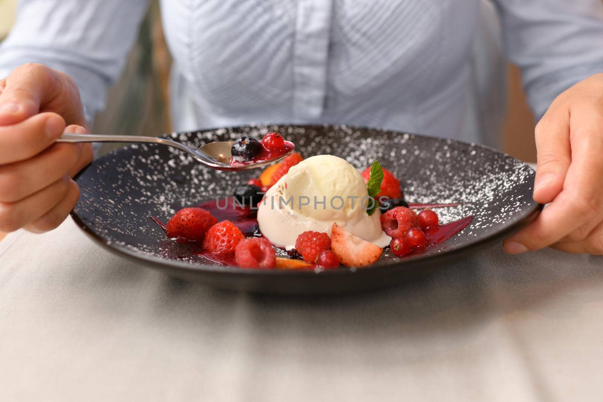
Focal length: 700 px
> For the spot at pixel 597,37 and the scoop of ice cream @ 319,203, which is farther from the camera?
the spot at pixel 597,37
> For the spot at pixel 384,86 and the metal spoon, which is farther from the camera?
the spot at pixel 384,86
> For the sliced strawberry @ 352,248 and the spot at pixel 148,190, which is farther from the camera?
the spot at pixel 148,190
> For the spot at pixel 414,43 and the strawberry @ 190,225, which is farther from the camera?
the spot at pixel 414,43
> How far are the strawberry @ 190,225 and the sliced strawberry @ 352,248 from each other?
9.4 centimetres
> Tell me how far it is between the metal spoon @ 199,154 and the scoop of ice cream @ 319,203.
7.7 centimetres
